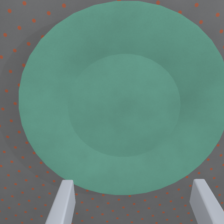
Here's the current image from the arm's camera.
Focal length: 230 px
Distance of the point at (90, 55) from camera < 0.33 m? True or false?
True.

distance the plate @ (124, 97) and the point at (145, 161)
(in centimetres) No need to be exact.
7 cm.

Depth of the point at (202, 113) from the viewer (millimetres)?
211 mm.

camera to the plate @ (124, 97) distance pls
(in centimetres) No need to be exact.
21 cm.

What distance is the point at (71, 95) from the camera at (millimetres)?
212 mm.

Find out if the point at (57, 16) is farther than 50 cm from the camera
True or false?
False.

